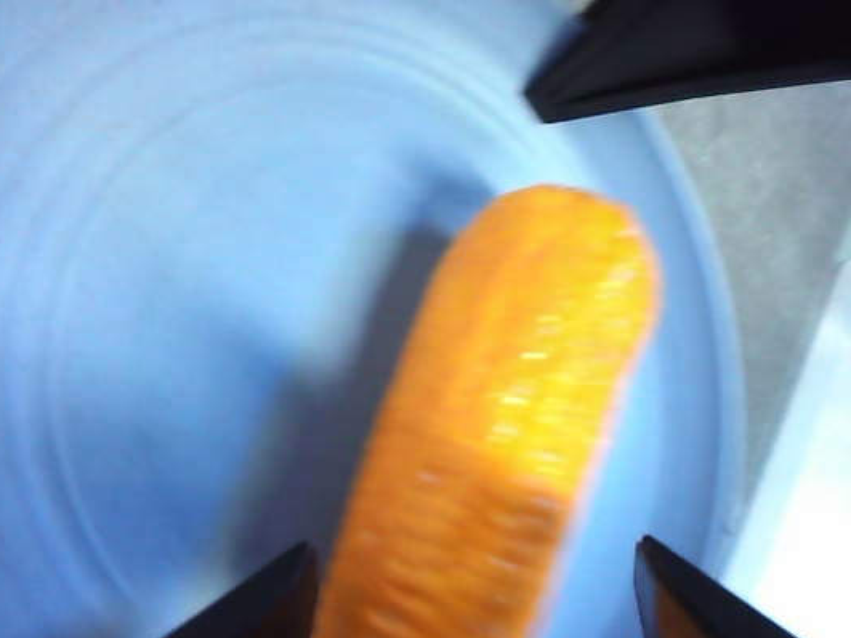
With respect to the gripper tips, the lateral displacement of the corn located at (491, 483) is 0.2 centimeters right.
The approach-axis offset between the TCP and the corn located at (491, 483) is 4.8 centimeters.
